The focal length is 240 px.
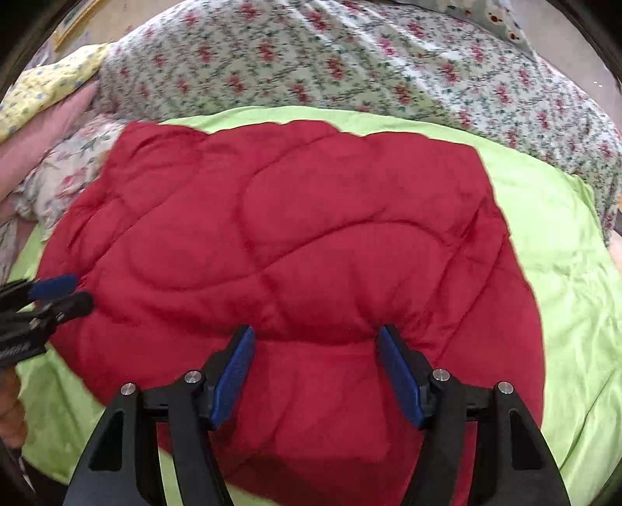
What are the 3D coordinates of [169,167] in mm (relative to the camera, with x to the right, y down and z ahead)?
(-142, -97, 187)

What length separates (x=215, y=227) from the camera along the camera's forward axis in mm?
129

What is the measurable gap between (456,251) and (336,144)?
0.413ft

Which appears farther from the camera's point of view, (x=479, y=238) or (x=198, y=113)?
(x=198, y=113)

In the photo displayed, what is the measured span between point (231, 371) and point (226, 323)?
0.119 feet

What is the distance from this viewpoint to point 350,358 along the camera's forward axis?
110 millimetres

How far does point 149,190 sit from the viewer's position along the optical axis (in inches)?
6.47

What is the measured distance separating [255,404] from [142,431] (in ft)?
0.184

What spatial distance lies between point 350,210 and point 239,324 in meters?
0.084

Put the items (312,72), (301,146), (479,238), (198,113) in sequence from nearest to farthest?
(479,238) < (301,146) < (312,72) < (198,113)

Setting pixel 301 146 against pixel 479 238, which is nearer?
pixel 479 238

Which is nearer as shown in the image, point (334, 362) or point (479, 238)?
point (334, 362)

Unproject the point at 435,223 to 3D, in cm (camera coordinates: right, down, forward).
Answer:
(7.5, -2.6, 13.4)

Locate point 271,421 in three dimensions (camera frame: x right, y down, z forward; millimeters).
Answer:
(-19, 69, 90)

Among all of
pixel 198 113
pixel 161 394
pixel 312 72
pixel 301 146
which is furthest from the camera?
pixel 198 113

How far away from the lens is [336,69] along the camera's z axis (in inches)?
13.92

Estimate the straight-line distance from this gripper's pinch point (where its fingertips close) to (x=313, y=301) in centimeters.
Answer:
2.7

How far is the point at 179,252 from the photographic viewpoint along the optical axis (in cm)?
11.9

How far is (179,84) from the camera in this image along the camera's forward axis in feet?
1.235

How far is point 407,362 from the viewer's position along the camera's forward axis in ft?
0.264

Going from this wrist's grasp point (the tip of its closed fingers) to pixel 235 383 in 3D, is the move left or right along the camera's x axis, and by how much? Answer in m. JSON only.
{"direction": "left", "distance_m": 0.032}

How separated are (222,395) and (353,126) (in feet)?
1.530

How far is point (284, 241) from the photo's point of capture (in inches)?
4.82

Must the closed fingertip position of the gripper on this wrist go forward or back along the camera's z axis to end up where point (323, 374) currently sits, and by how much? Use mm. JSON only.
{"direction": "back", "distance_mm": 24}

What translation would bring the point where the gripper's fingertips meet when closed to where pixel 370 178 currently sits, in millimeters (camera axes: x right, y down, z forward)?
(35, -94, 16)

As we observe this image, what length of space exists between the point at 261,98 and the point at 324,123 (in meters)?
0.328

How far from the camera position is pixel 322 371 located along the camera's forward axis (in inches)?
4.16
